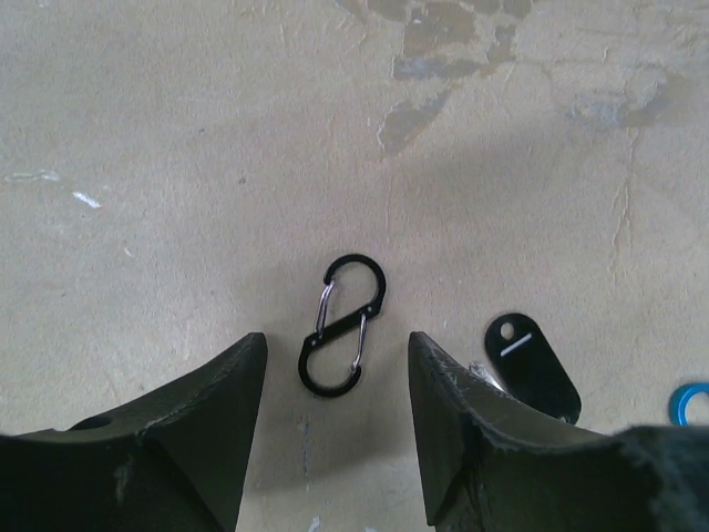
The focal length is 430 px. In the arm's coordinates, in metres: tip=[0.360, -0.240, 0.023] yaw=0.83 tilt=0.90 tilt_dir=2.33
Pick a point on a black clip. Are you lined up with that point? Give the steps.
Black clip: pixel (341, 325)
Spot straight below the gripper: (335, 340)
Gap right in the picture: about 0.003 m
Gap up in the picture: about 0.006 m
Picture right, in the arm's axes = (cos(yaw), sin(yaw)) = (cos(0.83), sin(0.83)) = (0.675, 0.738)
Picture up, in the arm's axes = (-sin(yaw), cos(yaw)) = (-0.738, 0.675)
Move = gap right * picture right + gap up * picture up = 0.003 * (0.675, 0.738) + 0.006 * (-0.738, 0.675) = (-0.002, 0.006) m
Target = tip + move = (0.360, -0.240) + (-0.002, 0.006) = (0.358, -0.234) m
Distance to move = sqrt((-0.002)^2 + 0.006^2) = 0.006 m
Lined up (within 0.02 m)? 0.006 < 0.02, so yes
